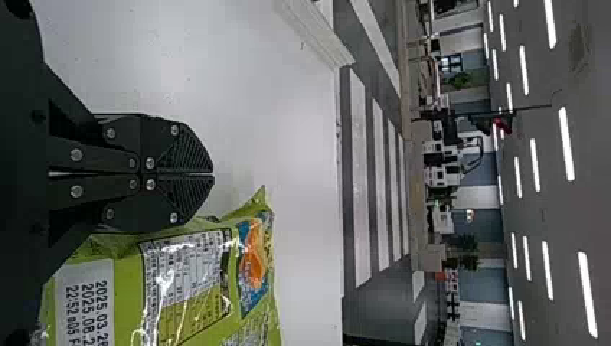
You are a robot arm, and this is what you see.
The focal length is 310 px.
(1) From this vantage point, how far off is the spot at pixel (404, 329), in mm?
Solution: I'd estimate 5050 millimetres.
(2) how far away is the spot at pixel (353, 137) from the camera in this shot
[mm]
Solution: 3247 millimetres from the camera.
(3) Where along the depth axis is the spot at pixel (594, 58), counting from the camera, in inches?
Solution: It's roughly 160.9 inches from the lens.
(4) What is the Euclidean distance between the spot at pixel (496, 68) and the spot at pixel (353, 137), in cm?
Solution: About 1062.1 centimetres apart.
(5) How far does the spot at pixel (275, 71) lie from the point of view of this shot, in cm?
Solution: I'd estimate 41.0 centimetres.
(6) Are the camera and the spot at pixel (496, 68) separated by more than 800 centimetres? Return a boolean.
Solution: True
